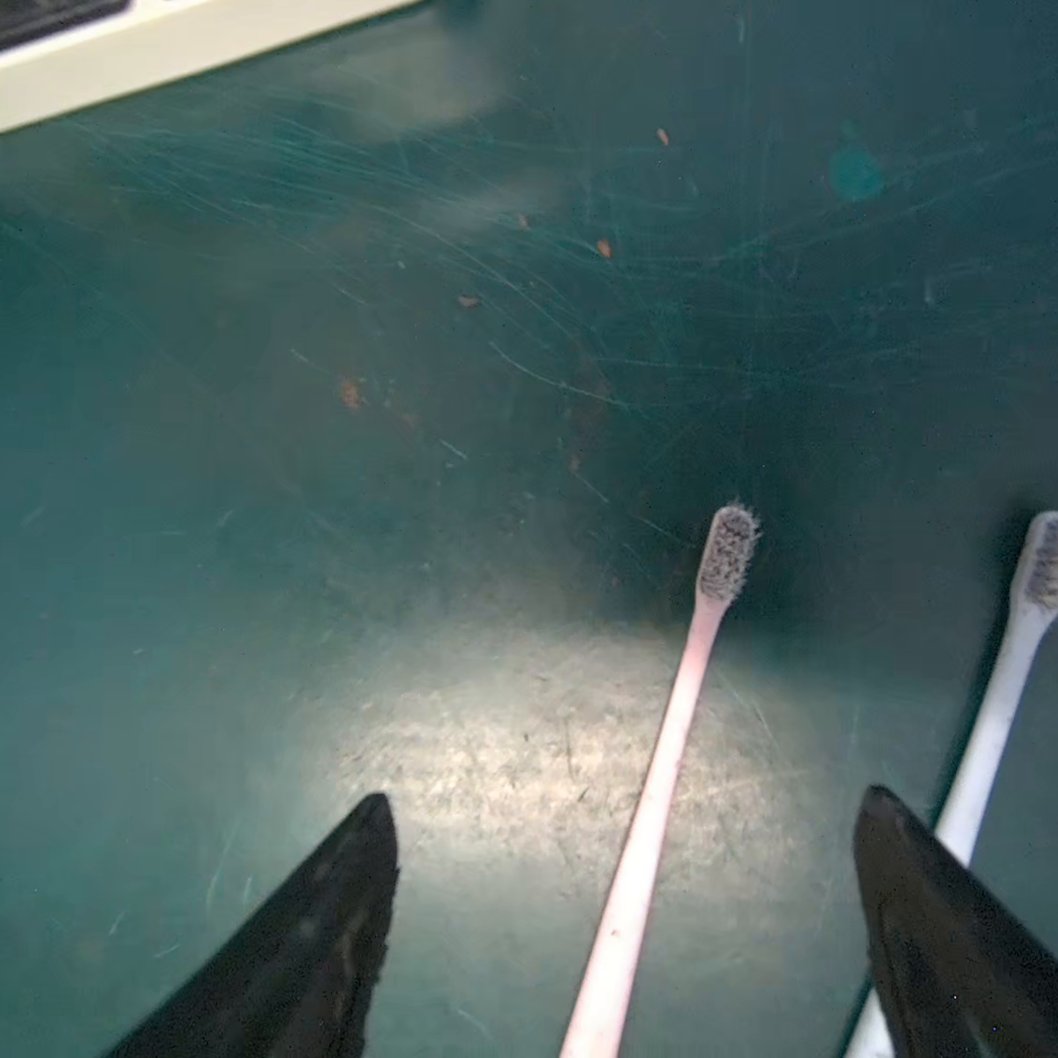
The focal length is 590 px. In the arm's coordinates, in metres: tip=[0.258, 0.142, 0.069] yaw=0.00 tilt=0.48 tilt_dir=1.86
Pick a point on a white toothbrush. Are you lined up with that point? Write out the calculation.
White toothbrush: pixel (608, 979)
Spot straight below the gripper: (651, 700)
Gap right in the picture: about -0.012 m
Gap up in the picture: about -0.070 m
Picture right, in the arm's axes = (cos(yaw), sin(yaw)) = (cos(0.00), sin(0.00)) = (1.000, 0.000)
Picture up, in the arm's axes = (-sin(yaw), cos(yaw)) = (0.000, 1.000)
Move = gap right * picture right + gap up * picture up = -0.012 * (1.000, 0.000) + (-0.070) * (0.000, 1.000) = (-0.012, -0.070) m
Goal = tip + move = (0.258, 0.142) + (-0.012, -0.070) = (0.246, 0.072) m
Distance to move = sqrt((-0.012)^2 + (-0.070)^2) = 0.071 m
Lined up (within 0.02 m)? 0.071 >= 0.02, so no
